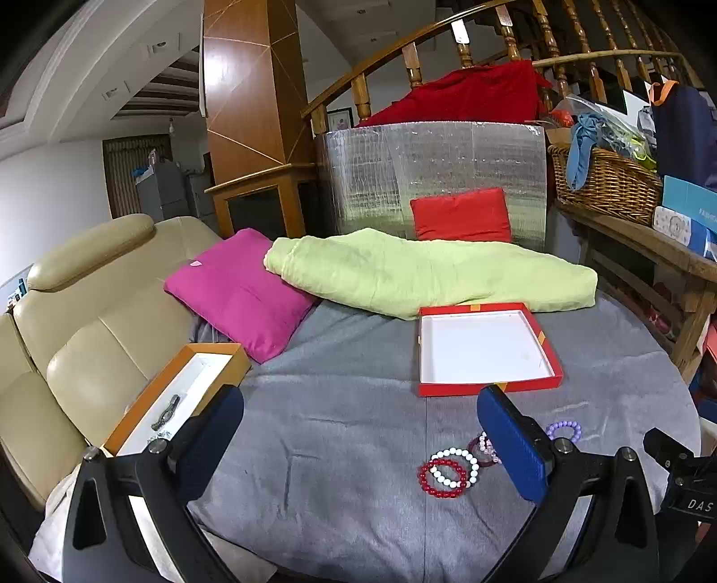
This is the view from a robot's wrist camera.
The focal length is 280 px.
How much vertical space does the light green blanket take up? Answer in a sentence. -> As it sits, the light green blanket is 16.5 cm tall.
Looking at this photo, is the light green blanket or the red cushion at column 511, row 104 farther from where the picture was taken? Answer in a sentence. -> Comparing the light green blanket with the red cushion at column 511, row 104, the object at greater depth is the red cushion.
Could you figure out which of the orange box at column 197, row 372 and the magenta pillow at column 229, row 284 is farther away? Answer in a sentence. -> Between the orange box at column 197, row 372 and the magenta pillow at column 229, row 284, the more distant from the lens is the magenta pillow.
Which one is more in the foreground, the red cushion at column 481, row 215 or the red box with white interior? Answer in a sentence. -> Between the red cushion at column 481, row 215 and the red box with white interior, the one closer to the camera is the red box with white interior.
